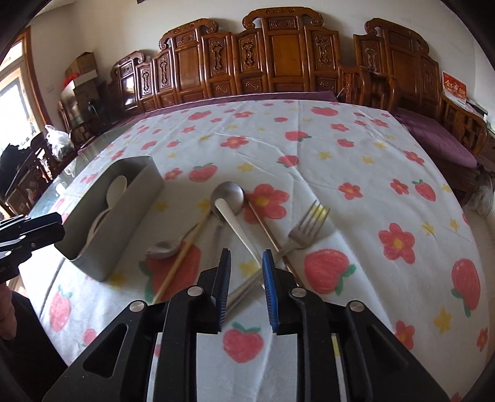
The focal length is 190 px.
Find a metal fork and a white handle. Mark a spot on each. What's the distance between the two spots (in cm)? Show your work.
Metal fork: pixel (303, 235), depth ~ 19.7 cm
White handle: pixel (220, 203), depth ~ 23.5 cm
Offset across the image ~ 9.9 cm
Depth offset = 23.5 - 19.7 = 3.8 cm
Straight-line distance = sqrt(offset across the image**2 + depth offset**2) = sqrt(9.9**2 + 3.8**2) = 10.6 cm
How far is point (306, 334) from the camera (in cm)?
5.4
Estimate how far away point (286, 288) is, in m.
0.085
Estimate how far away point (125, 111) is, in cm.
141.2
